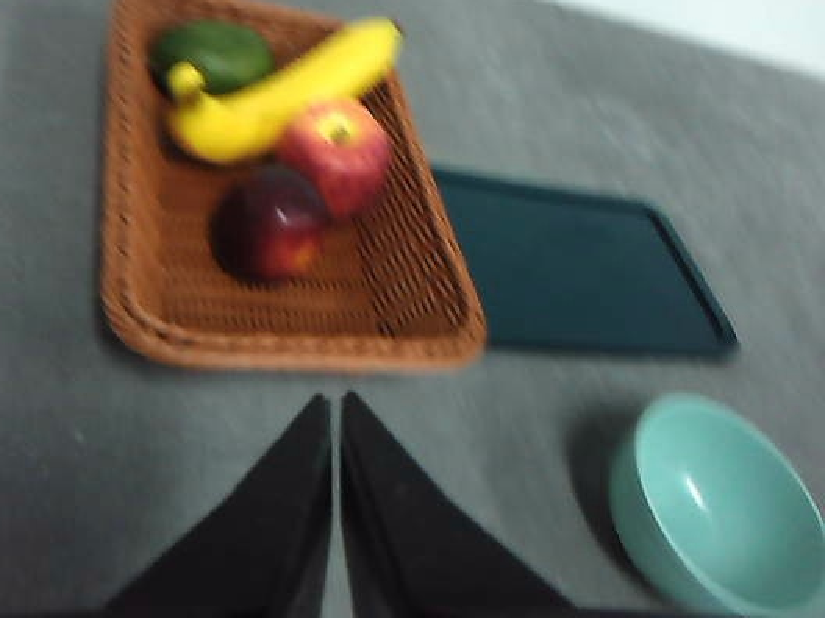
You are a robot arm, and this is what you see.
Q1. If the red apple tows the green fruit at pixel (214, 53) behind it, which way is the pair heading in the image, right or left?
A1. right

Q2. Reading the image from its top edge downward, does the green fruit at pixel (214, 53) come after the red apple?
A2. no

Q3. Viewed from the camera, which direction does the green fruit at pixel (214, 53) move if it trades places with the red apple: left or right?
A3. right

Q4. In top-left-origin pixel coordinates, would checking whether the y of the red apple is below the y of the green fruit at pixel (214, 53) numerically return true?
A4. no

